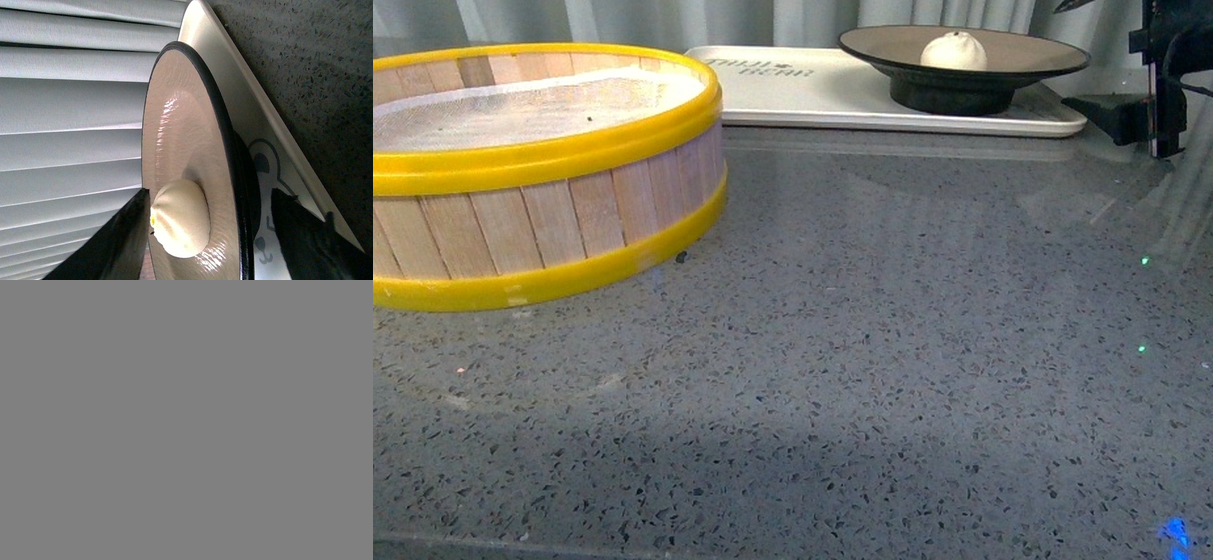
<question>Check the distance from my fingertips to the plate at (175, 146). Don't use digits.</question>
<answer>One hundred forty-two millimetres</answer>
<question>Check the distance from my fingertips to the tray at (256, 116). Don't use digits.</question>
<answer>Sixty-seven millimetres</answer>
